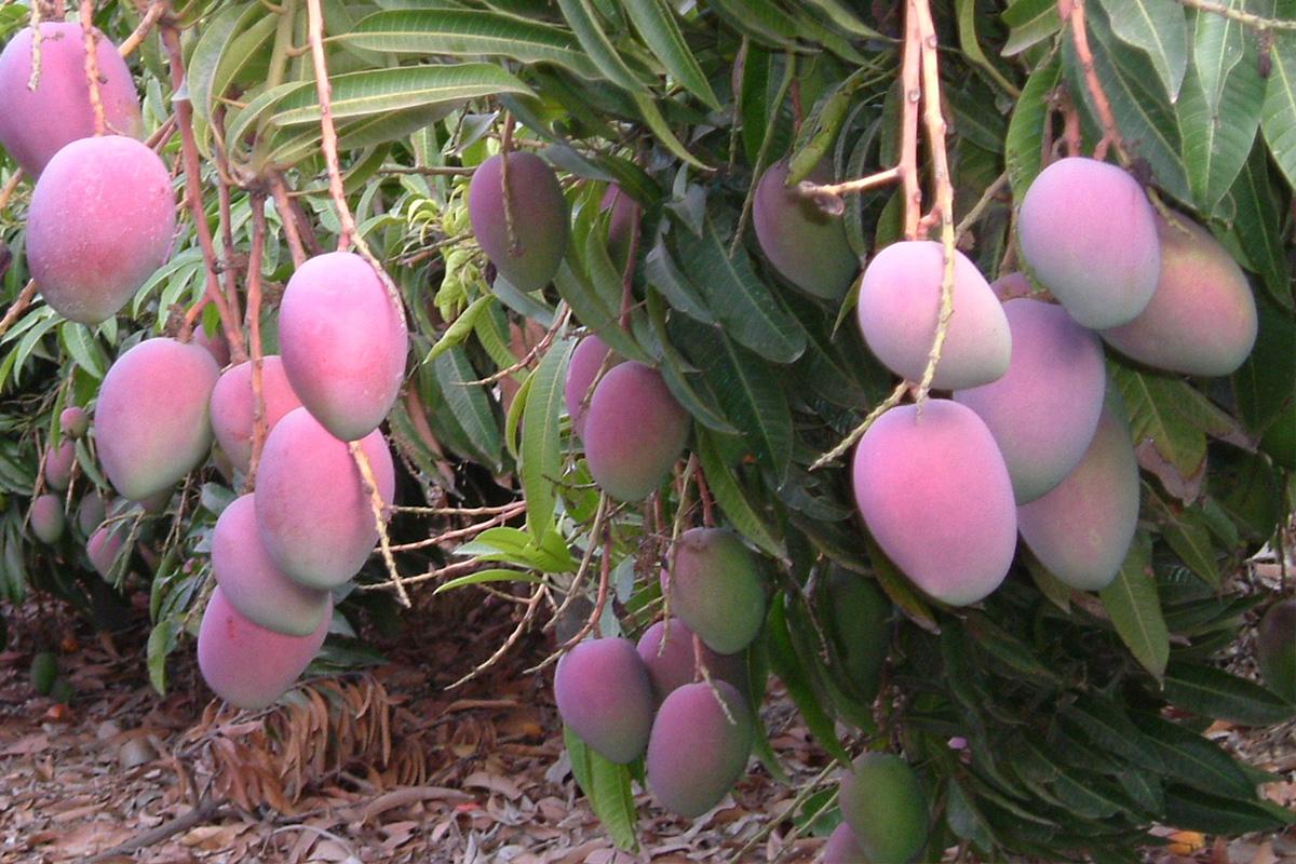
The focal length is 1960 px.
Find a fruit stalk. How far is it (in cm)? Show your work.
Pixel: (196, 193)
Opposite edges: (164, 25), (234, 362)
Span in the image = √((234 - 164)² + (362 - 25)²) = 344 px
Physical span ≈ 20.2 cm
Depth = focal length · physical span / span in the image = 1960 · 20.2 / 344 = 115.1 cm
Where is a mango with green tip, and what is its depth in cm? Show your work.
Pixel: (717, 589)
Opposite edges: (694, 528), (739, 650)
Span in the image = √((739 - 694)² + (650 - 528)²) = 130 px
Physical span ≈ 10.8 cm
Depth = focal length · physical span / span in the image = 1960 · 10.8 / 130 = 162.8 cm
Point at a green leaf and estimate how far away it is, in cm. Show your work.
Pixel: (397, 90)
Opposite edges: (277, 105), (525, 84)
Span in the image = √((525 - 277)² + (105 - 84)²) = 249 px
Physical span ≈ 14.9 cm
Depth = focal length · physical span / span in the image = 1960 · 14.9 / 249 = 117.3 cm
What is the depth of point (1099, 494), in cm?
114.7
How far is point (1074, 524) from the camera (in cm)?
114.7
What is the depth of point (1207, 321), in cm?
110.9
